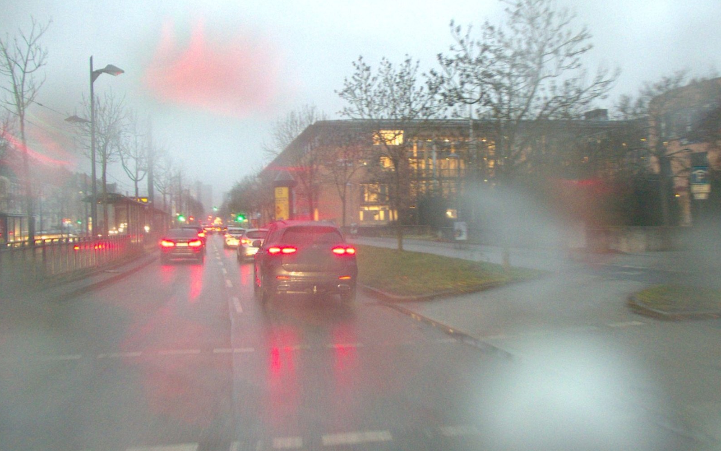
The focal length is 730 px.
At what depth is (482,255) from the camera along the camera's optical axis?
21.5m

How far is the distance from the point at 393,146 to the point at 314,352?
19.6m

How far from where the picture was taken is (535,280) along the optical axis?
18316mm

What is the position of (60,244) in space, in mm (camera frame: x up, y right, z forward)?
(-439, -7251, 17800)

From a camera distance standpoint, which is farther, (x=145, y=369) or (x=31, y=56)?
(x=31, y=56)

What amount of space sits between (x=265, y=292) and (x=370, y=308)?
1.96 m

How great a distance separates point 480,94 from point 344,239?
30.1 ft

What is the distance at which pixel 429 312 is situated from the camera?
1329 cm

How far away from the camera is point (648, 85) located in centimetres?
2829

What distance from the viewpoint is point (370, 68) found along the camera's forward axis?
30.8 m

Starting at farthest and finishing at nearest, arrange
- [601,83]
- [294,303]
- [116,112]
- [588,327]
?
[116,112]
[601,83]
[294,303]
[588,327]

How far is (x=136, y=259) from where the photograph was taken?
3233 centimetres

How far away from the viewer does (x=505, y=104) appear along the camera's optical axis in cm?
1846

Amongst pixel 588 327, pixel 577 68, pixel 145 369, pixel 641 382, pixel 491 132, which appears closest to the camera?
pixel 641 382

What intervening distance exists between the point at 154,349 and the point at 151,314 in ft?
13.2

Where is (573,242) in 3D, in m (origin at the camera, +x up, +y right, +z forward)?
(-0.53, 7.22, 24.52)

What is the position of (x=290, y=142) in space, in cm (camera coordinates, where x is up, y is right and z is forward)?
(598, -526, 5526)

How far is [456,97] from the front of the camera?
21.6 metres

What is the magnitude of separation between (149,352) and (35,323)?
4.11m

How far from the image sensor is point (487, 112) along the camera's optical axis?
20804 millimetres

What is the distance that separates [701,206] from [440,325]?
2061 cm

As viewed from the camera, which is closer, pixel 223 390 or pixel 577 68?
pixel 223 390

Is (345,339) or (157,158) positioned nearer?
(345,339)
